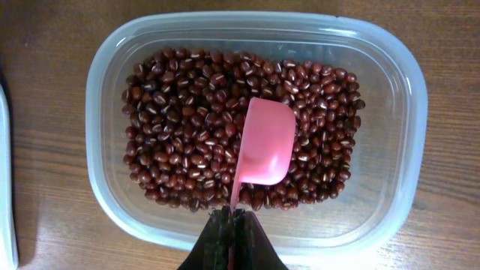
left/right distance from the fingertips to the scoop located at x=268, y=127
right: 1.5 cm

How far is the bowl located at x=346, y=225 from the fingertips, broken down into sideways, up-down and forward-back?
right: 8.3 cm, then down: 7.1 cm, then forward: 7.0 cm

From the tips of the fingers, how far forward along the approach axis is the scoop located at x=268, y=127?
3.6 cm

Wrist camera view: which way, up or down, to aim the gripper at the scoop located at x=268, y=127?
up

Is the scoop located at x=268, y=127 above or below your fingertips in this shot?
above

